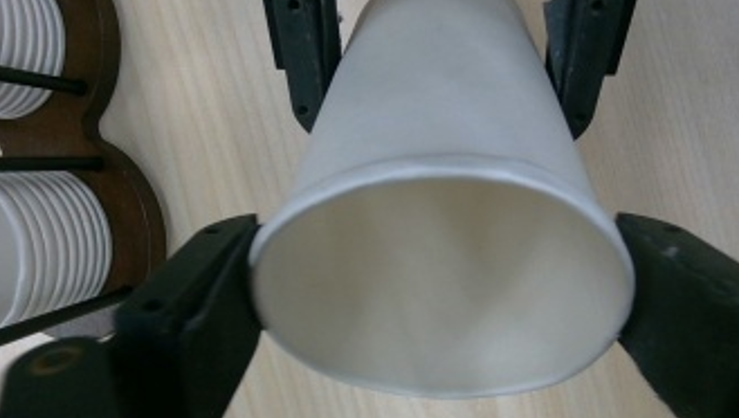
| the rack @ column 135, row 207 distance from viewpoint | 9 inches |
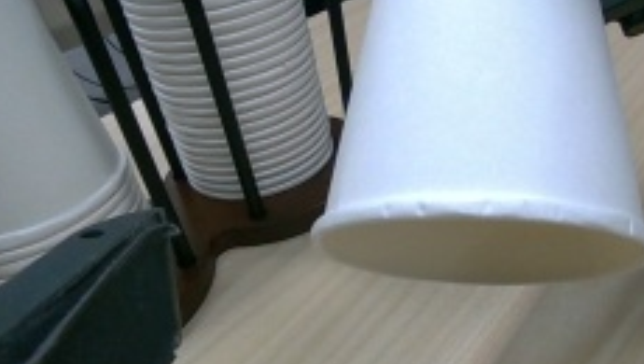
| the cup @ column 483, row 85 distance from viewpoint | 5 inches |
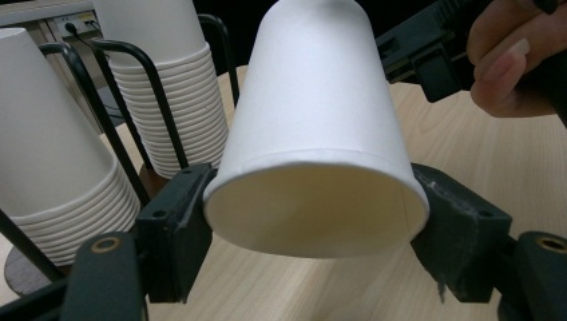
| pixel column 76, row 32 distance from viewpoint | 52 inches |
